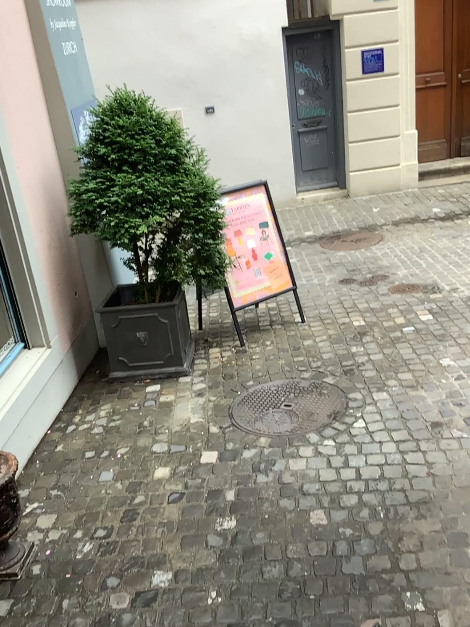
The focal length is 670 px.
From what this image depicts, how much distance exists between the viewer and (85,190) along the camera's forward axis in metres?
4.36

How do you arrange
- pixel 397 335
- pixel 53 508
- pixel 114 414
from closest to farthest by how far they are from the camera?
pixel 53 508
pixel 114 414
pixel 397 335

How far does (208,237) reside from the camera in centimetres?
464

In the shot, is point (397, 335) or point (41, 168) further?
point (397, 335)

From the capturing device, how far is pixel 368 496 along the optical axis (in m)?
3.14

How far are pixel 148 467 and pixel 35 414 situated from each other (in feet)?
2.58

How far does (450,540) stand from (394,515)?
0.91 feet

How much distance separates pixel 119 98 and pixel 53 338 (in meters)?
1.57

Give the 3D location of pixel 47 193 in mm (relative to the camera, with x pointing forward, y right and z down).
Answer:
(4367, -1205, -772)

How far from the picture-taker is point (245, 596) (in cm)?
270

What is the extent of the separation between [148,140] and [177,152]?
0.22m

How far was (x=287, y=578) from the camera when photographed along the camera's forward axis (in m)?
2.76

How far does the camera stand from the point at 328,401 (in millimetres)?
4012

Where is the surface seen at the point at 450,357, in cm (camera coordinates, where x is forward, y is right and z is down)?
(430, 139, 28)

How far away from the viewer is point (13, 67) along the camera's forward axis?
408cm

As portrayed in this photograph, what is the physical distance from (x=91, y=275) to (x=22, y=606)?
264 cm

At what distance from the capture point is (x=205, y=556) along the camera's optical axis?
2.94 m

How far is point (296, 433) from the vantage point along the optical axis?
3731mm

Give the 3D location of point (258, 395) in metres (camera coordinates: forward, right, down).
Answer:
(4.21, 0.15, 0.51)

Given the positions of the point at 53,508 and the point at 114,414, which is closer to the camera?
the point at 53,508

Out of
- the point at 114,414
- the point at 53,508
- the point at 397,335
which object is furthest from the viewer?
the point at 397,335

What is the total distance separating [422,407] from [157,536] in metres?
1.65
